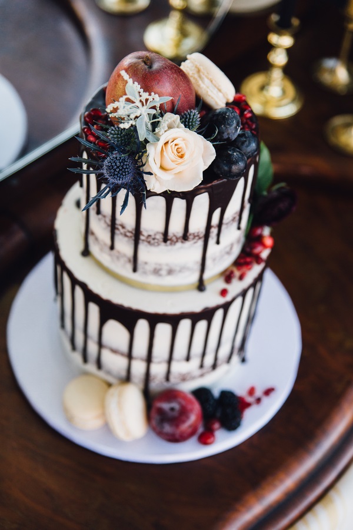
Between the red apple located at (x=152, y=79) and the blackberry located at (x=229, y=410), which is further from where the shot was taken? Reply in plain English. Ranking the blackberry located at (x=229, y=410) and the red apple located at (x=152, y=79) by depth, the farther comes out as the blackberry.
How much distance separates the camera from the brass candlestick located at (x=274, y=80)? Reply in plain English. The depth of the brass candlestick located at (x=274, y=80) is 103.4 cm.
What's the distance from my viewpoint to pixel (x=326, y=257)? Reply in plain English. Looking through the camera, pixel (x=326, y=257) is about 94.5 cm away.
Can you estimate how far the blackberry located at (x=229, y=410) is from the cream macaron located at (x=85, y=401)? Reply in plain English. The cream macaron located at (x=85, y=401) and the blackberry located at (x=229, y=410) sit about 11.9 cm from each other.
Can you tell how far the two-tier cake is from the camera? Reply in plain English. From the viewpoint of this photo, the two-tier cake is 67.5 cm away.
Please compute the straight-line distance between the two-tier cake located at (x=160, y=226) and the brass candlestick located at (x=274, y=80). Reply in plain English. The real-world distance between the two-tier cake located at (x=160, y=226) and the brass candlestick located at (x=274, y=80) is approximately 41.7 cm.
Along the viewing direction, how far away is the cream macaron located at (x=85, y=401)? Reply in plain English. The z-distance from the camera to the cream macaron located at (x=85, y=401) is 76.1 cm.
